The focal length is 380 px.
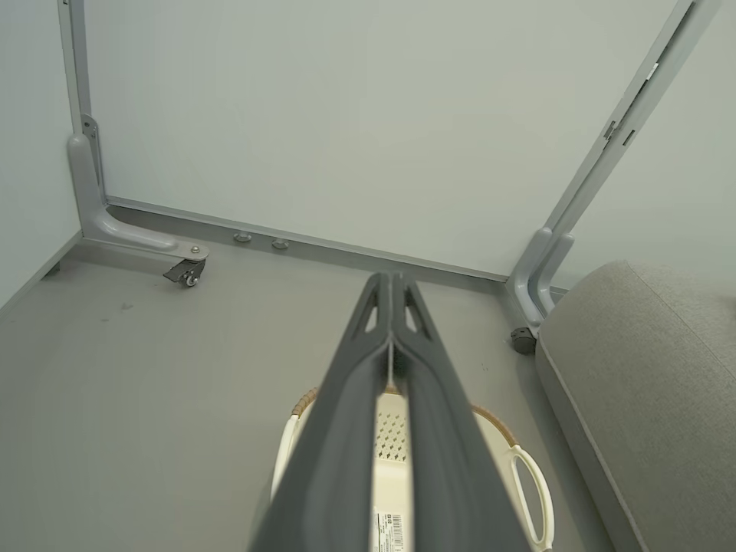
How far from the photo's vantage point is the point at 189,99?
0.632m

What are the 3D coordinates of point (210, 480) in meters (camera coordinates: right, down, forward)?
(-0.200, 0.261, 0.485)

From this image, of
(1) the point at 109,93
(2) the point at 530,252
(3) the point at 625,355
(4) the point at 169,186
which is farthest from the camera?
(2) the point at 530,252

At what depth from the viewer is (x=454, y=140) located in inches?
27.91

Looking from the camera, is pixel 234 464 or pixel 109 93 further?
pixel 109 93

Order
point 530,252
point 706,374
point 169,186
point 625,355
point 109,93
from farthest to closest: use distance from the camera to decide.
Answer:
point 530,252
point 169,186
point 109,93
point 625,355
point 706,374

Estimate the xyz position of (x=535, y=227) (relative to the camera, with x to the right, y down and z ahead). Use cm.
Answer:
(38.7, -11.3, 84.8)

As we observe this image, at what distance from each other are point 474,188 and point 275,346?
0.505m

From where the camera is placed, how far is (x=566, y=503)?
0.578 meters

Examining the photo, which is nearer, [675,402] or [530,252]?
[675,402]

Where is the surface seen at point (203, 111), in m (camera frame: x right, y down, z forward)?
(-0.286, -0.287, 0.646)

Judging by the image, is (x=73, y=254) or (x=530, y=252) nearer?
(x=73, y=254)

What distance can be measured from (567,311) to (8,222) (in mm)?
845

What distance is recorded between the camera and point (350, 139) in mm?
696

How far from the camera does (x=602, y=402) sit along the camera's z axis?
540 millimetres

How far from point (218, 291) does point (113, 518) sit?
0.391 meters

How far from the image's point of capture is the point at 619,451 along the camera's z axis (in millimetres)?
496

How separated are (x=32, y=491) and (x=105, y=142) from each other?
1.815 feet

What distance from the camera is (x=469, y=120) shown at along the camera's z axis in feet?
2.257

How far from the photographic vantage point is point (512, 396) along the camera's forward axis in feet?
2.372

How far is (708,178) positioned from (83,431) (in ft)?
4.075

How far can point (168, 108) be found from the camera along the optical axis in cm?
63.8

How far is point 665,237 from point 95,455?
1.191 m
